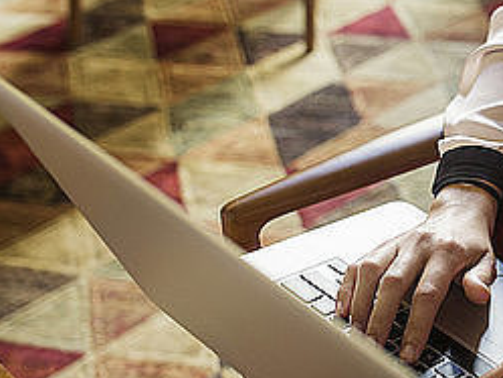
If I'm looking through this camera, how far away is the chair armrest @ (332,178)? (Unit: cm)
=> approx. 128 cm
